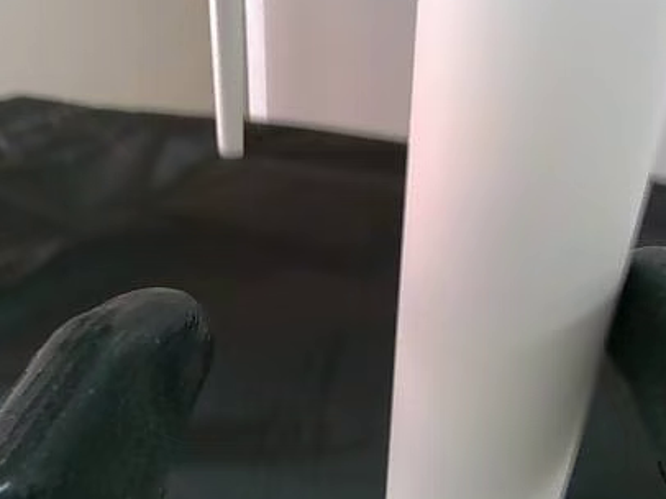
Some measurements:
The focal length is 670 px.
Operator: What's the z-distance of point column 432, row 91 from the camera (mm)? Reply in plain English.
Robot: In this image, the depth of point column 432, row 91 is roughly 81 mm.
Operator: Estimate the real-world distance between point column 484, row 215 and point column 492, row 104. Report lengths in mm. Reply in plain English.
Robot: Point column 492, row 104 lies at a distance from point column 484, row 215 of about 14 mm.
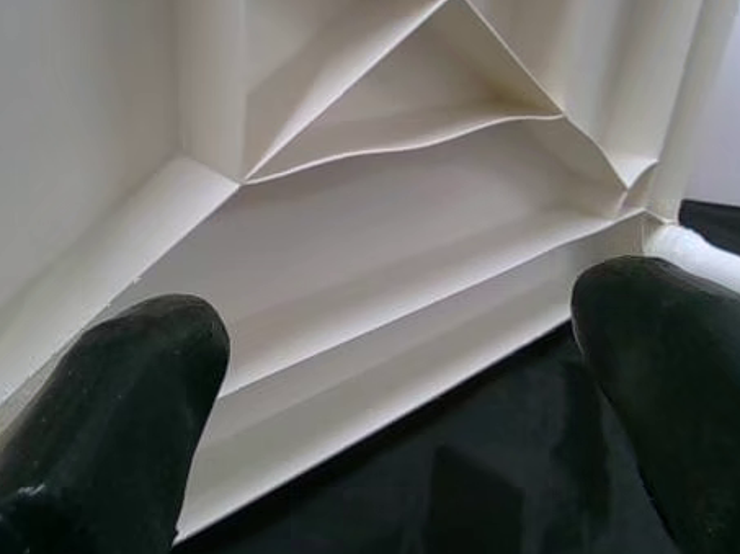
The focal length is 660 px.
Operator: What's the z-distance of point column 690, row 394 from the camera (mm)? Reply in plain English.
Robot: In this image, the depth of point column 690, row 394 is roughly 73 mm.
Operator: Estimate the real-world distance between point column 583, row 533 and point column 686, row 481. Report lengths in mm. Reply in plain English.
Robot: Point column 686, row 481 lies at a distance from point column 583, row 533 of about 232 mm.
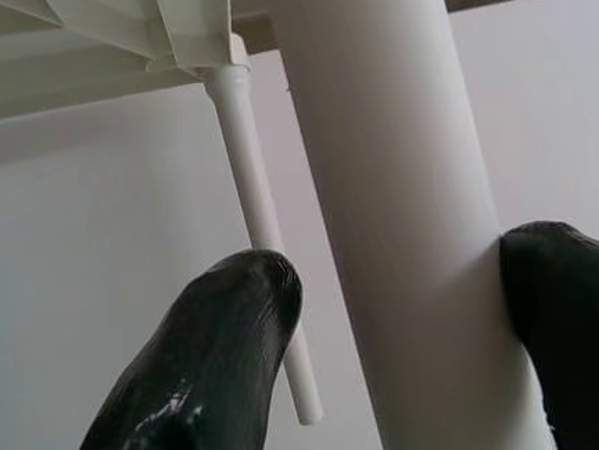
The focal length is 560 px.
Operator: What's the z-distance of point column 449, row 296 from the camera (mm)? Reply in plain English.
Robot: In this image, the depth of point column 449, row 296 is roughly 86 mm.
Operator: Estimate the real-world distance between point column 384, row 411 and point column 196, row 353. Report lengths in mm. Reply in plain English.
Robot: Point column 196, row 353 lies at a distance from point column 384, row 411 of about 41 mm.
